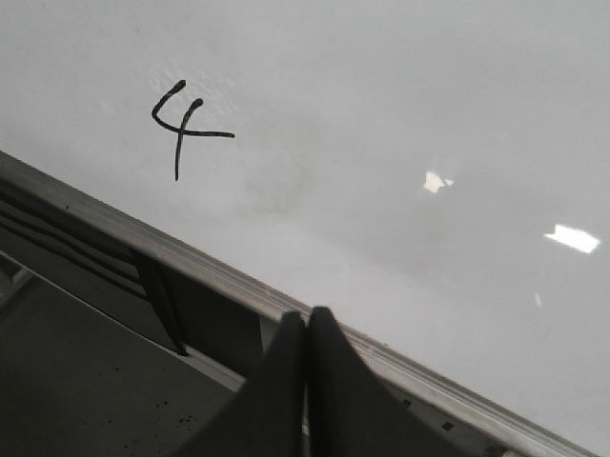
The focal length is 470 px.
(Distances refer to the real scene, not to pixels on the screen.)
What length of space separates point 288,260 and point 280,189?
0.148 feet

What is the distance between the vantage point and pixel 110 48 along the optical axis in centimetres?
31.7

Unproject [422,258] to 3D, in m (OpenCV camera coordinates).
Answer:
(0.065, 0.023, 0.266)

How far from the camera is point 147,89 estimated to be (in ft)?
1.022

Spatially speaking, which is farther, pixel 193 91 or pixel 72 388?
pixel 72 388

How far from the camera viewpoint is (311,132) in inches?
10.92

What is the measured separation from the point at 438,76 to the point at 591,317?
146mm

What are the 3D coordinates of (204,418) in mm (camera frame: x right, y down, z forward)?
(-232, 443, 1042)

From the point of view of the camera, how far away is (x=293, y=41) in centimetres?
27.2

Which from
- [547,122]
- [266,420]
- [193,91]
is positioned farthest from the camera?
[193,91]

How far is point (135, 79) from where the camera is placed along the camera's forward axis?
31.4 centimetres

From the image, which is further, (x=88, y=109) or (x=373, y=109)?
(x=88, y=109)

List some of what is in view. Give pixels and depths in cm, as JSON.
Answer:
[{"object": "whiteboard", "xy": [400, 114], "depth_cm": 25.7}]

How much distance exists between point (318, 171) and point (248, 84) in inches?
2.74

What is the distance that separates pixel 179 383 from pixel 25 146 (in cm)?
85.4

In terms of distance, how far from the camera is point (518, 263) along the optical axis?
0.811 ft

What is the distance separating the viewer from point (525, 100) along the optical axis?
9.19 inches

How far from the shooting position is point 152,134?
316mm
